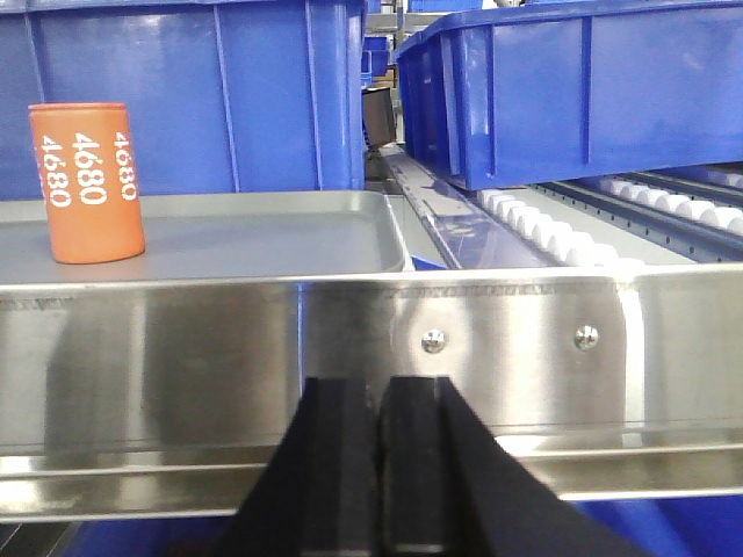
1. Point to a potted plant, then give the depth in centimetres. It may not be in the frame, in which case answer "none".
none
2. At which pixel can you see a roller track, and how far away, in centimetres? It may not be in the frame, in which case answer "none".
(557, 226), 41.2 cm
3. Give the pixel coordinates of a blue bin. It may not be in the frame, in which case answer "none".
(581, 82)
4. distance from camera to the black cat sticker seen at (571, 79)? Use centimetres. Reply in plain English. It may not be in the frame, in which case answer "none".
none
